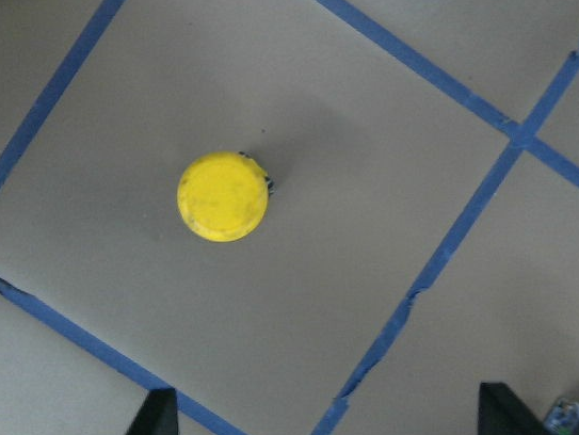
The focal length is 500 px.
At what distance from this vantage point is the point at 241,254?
289mm

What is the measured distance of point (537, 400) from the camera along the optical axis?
0.30 m

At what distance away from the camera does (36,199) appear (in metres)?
0.28

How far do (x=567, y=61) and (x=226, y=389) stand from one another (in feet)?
0.92

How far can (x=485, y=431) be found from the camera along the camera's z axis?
5.53 inches

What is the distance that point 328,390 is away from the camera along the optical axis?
293 mm

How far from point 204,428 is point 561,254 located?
23.5cm

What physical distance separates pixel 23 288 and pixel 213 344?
0.375 feet

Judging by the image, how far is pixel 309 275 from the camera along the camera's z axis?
29.1 centimetres

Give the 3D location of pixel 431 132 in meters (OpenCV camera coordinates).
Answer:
(0.083, -0.050, 0.292)

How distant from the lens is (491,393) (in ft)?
0.45

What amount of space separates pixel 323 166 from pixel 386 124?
4.5 cm

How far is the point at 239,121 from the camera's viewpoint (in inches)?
11.32

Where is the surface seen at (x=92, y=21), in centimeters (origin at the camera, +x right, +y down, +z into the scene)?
(-11.3, -11.2, 28.3)

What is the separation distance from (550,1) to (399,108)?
110 millimetres

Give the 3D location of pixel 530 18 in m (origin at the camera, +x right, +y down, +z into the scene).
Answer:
(0.142, -0.117, 0.292)

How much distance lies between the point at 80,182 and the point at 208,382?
13.7 centimetres

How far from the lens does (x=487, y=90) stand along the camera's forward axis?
0.29 metres
